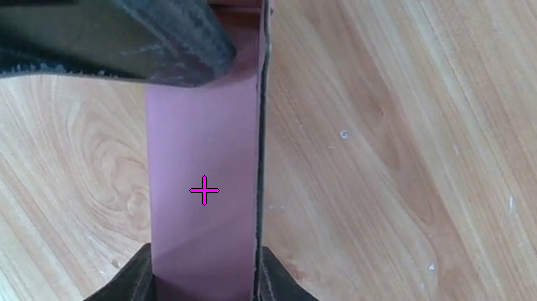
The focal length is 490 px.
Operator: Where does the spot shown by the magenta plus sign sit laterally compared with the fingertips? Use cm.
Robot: right 0.6cm
